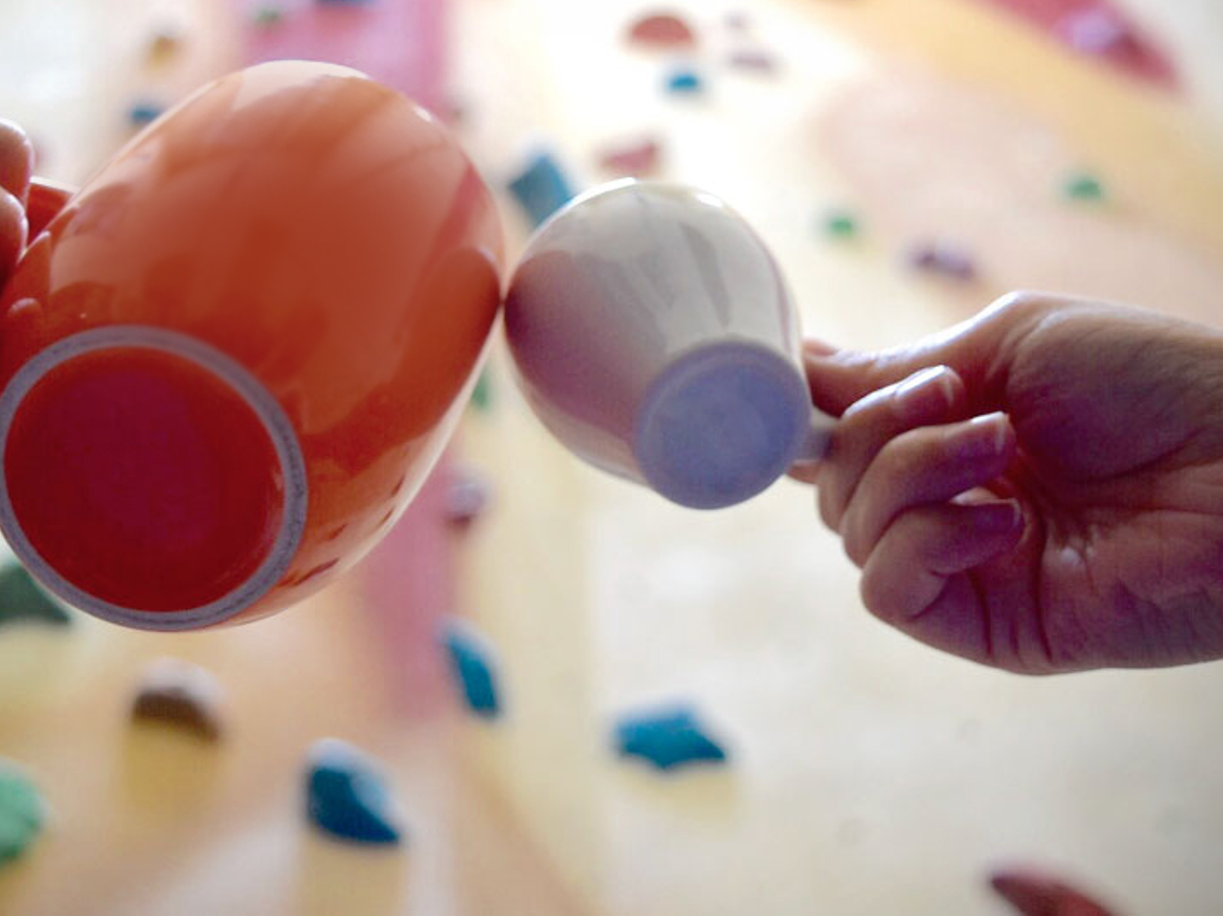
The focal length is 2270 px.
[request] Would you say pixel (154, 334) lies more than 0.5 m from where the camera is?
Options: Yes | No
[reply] No
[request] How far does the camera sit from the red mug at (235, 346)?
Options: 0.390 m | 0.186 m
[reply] 0.390 m
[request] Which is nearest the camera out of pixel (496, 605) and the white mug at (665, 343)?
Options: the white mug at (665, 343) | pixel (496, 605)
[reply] the white mug at (665, 343)
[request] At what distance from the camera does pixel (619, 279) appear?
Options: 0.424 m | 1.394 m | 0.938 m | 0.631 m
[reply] 0.424 m
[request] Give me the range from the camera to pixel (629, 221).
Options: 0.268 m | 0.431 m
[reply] 0.431 m
